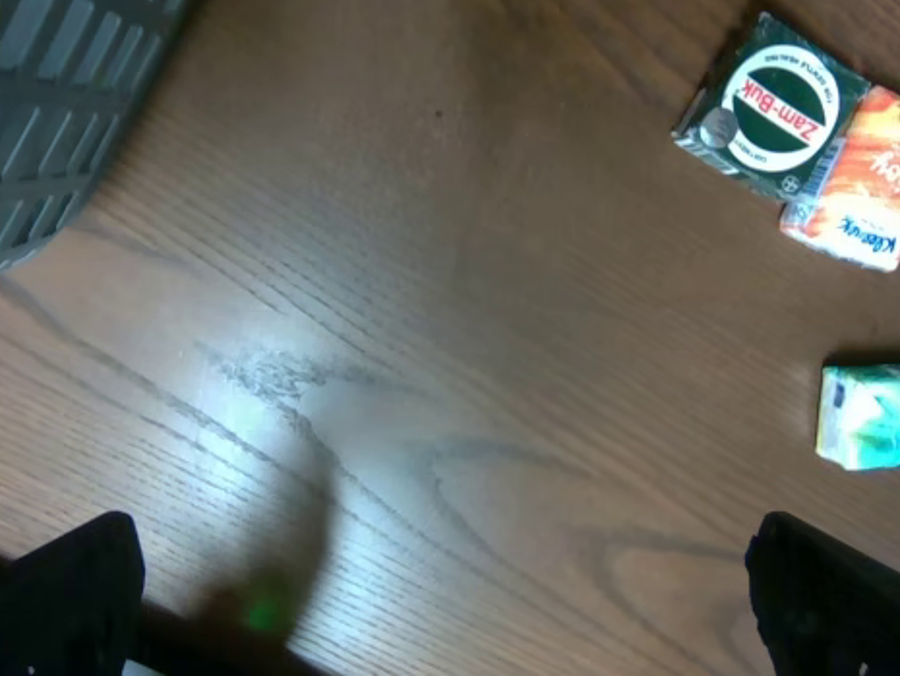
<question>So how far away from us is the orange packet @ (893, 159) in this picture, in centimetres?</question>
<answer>28.7 centimetres.</answer>
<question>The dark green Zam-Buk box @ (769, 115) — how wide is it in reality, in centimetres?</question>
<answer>6.9 centimetres.</answer>
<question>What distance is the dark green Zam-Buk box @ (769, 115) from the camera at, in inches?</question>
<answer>11.3 inches.</answer>
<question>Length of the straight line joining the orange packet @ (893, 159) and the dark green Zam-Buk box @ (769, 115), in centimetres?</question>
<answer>6.1 centimetres.</answer>
